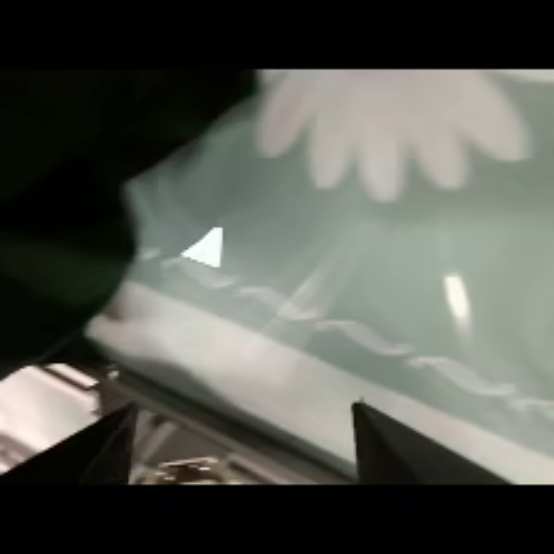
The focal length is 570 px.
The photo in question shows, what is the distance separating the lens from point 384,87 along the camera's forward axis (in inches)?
6.63

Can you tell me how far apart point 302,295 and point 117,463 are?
0.096m

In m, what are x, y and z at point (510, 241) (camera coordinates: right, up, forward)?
(0.082, 0.020, 0.173)

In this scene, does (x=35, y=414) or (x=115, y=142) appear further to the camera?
(x=35, y=414)

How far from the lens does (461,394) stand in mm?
211

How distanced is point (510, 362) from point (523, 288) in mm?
30

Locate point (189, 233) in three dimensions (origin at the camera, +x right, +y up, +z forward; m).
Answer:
(-0.022, 0.031, 0.237)

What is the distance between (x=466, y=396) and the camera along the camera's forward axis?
8.28 inches

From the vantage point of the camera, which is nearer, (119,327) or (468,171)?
(468,171)

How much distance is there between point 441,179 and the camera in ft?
0.570

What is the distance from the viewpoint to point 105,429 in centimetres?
16.8

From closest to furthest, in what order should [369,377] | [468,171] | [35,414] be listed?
1. [468,171]
2. [369,377]
3. [35,414]

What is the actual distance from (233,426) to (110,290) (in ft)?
0.301

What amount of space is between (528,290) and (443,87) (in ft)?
0.223

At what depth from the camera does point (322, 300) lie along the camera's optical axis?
0.220 m

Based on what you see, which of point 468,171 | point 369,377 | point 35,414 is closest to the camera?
point 468,171

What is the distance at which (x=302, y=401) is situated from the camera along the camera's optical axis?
0.252 metres

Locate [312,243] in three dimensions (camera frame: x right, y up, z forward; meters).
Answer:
(0.027, 0.024, 0.209)

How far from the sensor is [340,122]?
0.181m

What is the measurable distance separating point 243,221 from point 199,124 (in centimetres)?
3.9

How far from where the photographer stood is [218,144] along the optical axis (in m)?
0.207

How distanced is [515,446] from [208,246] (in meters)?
0.141
